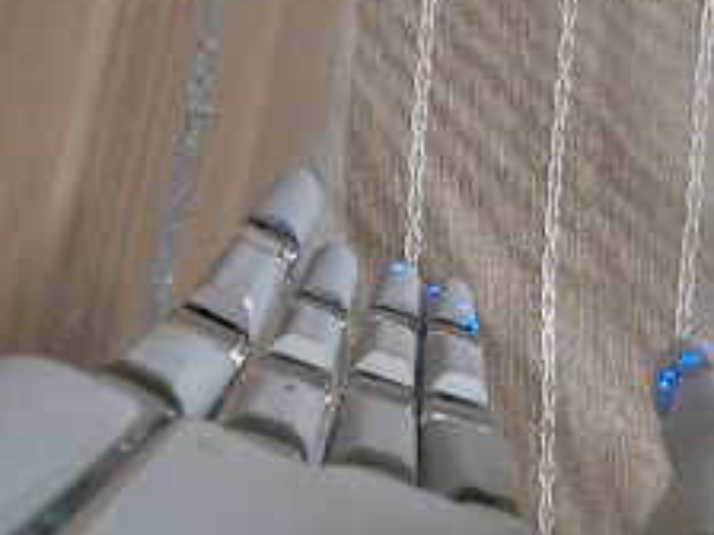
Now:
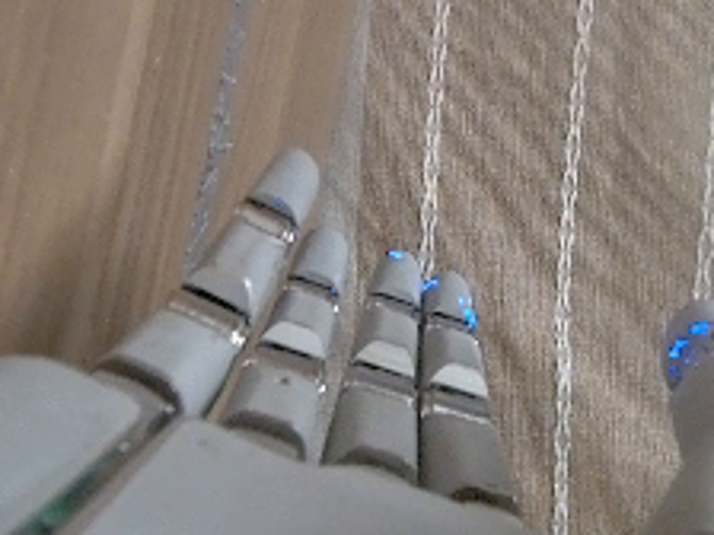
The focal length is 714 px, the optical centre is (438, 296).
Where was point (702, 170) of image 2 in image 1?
[686, 162]
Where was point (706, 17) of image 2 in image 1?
[689, 11]
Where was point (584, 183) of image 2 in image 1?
[568, 175]
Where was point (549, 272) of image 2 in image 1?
[531, 263]
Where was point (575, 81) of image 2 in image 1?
[559, 74]
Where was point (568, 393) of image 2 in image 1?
[553, 382]
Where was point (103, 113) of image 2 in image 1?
[76, 48]
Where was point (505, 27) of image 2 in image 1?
[490, 19]
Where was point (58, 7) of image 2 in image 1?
out of view
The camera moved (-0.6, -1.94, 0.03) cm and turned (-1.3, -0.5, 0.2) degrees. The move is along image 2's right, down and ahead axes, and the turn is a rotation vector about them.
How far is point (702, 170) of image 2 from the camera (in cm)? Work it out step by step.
Same point in image 1: (686, 162)
Lens distortion: small, but non-square pixels can throw off triangulation
Depth by eye ≈ 53.7 cm
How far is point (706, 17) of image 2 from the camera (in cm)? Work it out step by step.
Same point in image 1: (689, 11)
Lens distortion: small, but non-square pixels can throw off triangulation
Depth by eye ≈ 53.2 cm
